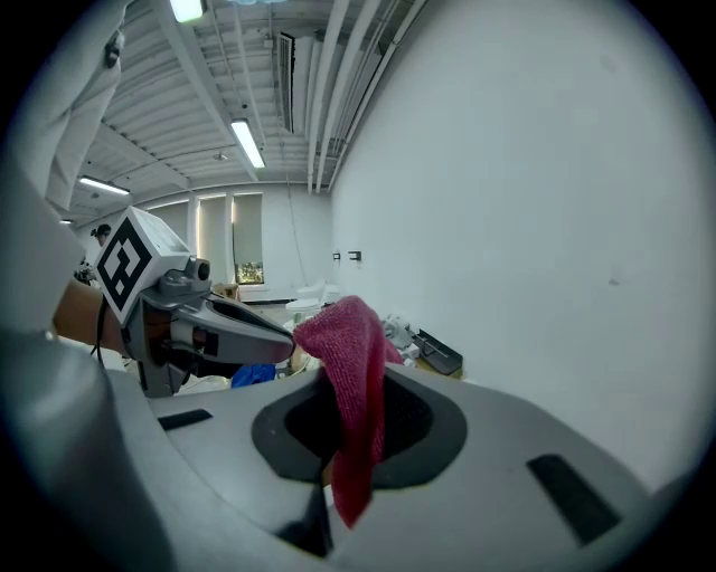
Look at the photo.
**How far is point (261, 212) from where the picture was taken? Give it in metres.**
3.338 m

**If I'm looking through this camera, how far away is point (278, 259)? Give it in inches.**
138.2 in

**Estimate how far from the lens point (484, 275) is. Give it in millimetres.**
474 mm

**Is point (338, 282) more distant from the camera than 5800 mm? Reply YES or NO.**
NO

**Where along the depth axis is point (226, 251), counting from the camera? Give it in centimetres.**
314.4 cm

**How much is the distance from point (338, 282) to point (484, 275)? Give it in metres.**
2.663 m

